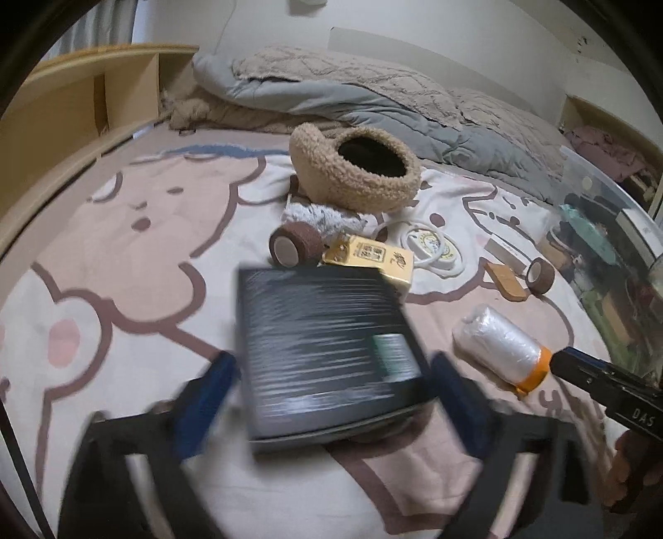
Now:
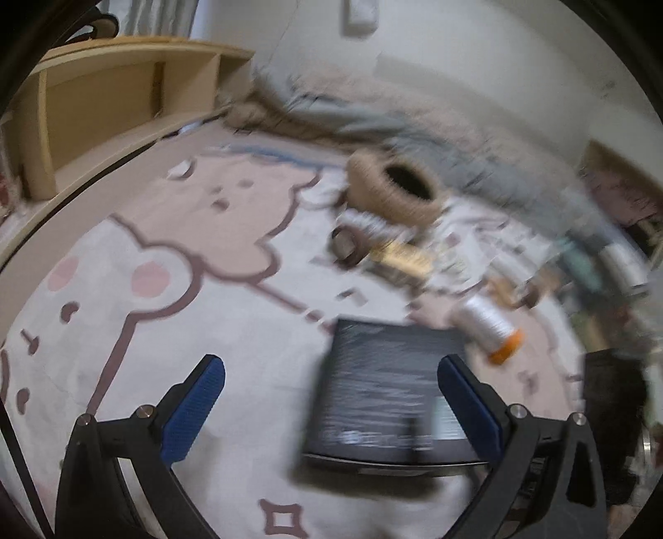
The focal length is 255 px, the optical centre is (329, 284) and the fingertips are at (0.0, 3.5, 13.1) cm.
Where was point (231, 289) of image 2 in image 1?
[143, 342]
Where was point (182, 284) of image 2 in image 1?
[91, 345]
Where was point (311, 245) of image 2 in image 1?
[247, 258]
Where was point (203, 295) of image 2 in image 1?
[112, 357]
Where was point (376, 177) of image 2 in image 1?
[322, 153]
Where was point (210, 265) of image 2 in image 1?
[120, 314]
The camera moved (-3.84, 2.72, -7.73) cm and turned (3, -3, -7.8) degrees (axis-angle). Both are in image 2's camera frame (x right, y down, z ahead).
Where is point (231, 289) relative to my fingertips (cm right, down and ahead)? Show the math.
Same point in image 1: (143, 342)
Lens distortion: too large to triangulate
Estimated depth ≈ 22.1 cm
Right of the camera ≈ -8.9 cm
Down from the camera ≈ 0.5 cm
From the fingertips = (right, down, depth) - fingertips = (-8.9, 0.5, 22.1) - (0.0, 3.5, 13.1) = (-8.9, -3.0, 9.0) cm
Between the fingers? no
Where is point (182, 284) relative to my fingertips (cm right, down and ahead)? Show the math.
Same point in image 1: (91, 345)
Lens distortion: too large to triangulate
Estimated depth ≈ 20.5 cm
Right of the camera ≈ -13.4 cm
Down from the camera ≈ 0.0 cm
From the fingertips = (right, down, depth) - fingertips = (-13.4, 0.0, 20.5) - (0.0, 3.5, 13.1) = (-13.4, -3.5, 7.4) cm
Between the fingers? no
